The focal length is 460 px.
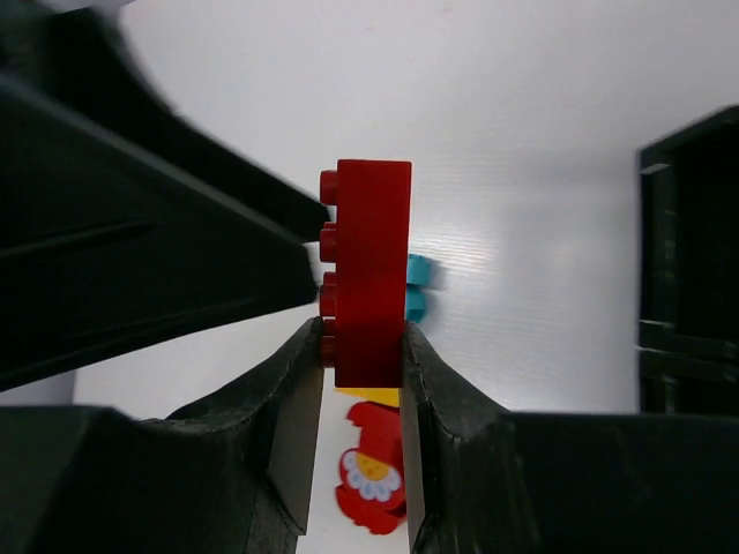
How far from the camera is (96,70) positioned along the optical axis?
0.530 ft

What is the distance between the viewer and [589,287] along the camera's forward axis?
0.313m

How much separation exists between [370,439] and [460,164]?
0.234 metres

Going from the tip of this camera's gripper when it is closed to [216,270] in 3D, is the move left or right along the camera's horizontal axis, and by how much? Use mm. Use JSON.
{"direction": "left", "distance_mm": 28}

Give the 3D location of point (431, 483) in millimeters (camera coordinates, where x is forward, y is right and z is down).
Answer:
(52, 6, 24)

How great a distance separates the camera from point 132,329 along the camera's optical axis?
0.303ft

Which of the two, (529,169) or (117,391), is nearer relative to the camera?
(529,169)

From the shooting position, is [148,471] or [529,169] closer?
[148,471]

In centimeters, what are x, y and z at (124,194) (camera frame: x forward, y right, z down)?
(8.7, -4.9, -1.6)

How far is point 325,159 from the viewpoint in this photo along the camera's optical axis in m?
0.453

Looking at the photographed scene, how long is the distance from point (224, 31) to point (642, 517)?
661 mm

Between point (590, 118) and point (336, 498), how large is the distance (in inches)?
14.90

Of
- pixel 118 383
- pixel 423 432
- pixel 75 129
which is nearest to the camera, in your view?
pixel 423 432

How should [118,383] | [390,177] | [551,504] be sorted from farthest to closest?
[118,383] > [390,177] > [551,504]

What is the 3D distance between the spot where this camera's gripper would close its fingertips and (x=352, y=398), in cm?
27.7

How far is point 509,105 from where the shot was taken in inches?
13.93

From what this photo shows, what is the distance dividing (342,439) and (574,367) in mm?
213

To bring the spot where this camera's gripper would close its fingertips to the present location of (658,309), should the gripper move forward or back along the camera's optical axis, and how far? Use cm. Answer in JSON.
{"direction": "forward", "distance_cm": 10.5}

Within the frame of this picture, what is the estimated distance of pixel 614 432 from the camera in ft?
0.107

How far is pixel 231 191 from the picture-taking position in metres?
0.177

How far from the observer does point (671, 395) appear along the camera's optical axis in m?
0.246

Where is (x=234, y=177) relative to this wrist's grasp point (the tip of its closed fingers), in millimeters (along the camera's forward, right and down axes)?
(26, -51, -56)

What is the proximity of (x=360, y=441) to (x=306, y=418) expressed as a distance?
0.279 meters

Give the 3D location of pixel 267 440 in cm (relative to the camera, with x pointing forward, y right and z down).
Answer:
(7.0, -1.7, 2.6)

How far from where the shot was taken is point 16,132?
8.2cm

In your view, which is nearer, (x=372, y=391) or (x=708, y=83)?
(x=708, y=83)

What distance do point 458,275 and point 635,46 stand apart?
7.93 inches
